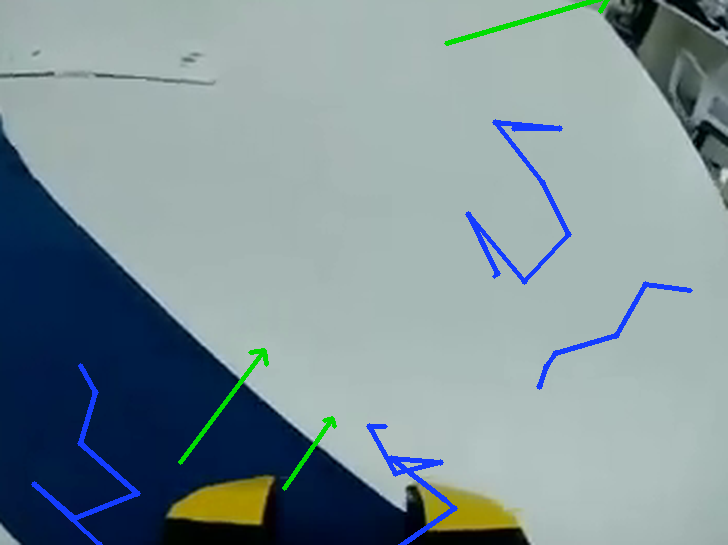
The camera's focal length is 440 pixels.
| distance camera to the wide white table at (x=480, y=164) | 26.1 centimetres |
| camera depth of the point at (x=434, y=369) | 17.3 centimetres |
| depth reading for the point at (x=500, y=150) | 27.6 centimetres |
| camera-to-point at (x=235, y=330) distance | 17.2 centimetres |
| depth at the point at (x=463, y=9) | 47.0 centimetres |
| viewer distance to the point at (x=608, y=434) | 16.3 centimetres |
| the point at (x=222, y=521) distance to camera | 8.1 centimetres |
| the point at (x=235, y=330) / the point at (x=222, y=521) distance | 9.8 centimetres |
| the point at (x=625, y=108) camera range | 36.9 centimetres |
